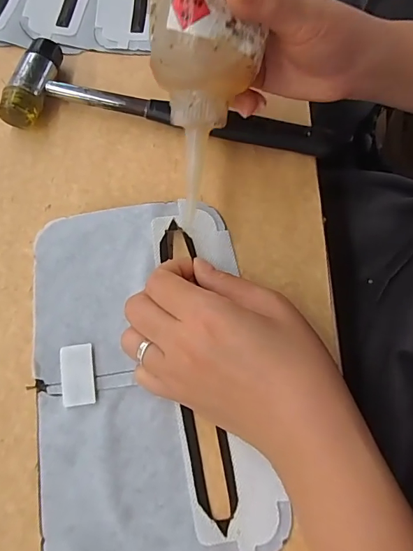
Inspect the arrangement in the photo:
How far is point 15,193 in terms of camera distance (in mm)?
279

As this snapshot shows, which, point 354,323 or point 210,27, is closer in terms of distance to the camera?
point 210,27

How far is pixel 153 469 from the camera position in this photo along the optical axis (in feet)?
0.815

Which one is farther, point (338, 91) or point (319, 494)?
point (338, 91)

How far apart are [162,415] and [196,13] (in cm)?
21.3

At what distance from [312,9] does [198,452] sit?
9.57 inches

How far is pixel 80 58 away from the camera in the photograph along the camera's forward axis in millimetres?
314

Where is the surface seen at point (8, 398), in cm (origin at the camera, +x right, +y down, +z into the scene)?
(-11.7, 6.9, 24.9)

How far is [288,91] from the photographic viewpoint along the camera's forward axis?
0.272 metres

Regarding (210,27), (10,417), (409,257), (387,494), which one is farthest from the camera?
(409,257)

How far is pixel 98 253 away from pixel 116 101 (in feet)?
0.377

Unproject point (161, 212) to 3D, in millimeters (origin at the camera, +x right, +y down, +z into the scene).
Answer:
(-31, -43, 273)

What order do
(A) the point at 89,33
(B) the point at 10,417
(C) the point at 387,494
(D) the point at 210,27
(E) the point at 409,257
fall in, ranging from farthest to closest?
1. (E) the point at 409,257
2. (A) the point at 89,33
3. (B) the point at 10,417
4. (C) the point at 387,494
5. (D) the point at 210,27

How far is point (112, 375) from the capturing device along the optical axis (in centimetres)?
25.7

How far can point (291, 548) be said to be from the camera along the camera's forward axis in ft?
0.808

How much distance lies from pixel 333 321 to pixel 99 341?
0.143m

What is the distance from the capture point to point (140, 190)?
0.289 m

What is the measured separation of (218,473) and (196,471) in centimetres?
1.2

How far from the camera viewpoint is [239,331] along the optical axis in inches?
8.46

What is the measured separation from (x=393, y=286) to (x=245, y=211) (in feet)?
0.486

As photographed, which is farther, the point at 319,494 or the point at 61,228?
the point at 61,228

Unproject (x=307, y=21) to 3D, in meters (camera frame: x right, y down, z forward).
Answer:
(0.051, -0.129, 0.203)

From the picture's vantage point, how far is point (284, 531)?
0.812 ft
